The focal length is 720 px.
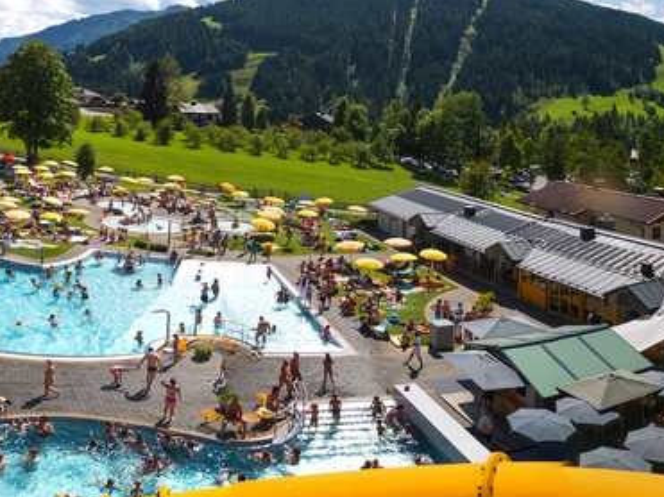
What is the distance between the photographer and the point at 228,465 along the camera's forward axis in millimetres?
17877

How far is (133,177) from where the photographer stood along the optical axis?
2468 inches

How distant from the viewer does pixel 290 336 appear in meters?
27.3

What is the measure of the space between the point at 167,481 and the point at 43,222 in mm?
27236

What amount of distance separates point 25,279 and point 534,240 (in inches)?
920

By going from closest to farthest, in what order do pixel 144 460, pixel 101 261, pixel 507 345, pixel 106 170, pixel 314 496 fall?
pixel 314 496, pixel 144 460, pixel 507 345, pixel 101 261, pixel 106 170

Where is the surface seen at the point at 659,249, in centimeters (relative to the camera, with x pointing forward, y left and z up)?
(3098, -1242, 15)

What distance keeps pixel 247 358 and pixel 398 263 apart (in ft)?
50.9

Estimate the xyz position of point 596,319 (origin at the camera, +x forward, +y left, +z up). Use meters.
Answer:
(30.11, -9.75, -2.52)

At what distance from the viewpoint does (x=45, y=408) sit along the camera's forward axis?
60.7 ft

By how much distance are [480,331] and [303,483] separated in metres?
20.3

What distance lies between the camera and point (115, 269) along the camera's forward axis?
34921 millimetres

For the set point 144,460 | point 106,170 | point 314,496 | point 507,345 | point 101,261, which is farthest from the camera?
point 106,170

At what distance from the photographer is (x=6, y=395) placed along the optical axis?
18.7 meters

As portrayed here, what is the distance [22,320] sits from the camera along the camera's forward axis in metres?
26.5

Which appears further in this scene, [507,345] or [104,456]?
[507,345]

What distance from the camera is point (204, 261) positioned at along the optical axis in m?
37.3

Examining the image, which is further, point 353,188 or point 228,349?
point 353,188

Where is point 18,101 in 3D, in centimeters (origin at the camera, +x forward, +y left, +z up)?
(5858, 2727, 1275)

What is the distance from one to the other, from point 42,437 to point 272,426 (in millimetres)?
5893

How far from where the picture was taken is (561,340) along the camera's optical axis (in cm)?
2219

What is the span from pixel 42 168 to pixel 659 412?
1866 inches
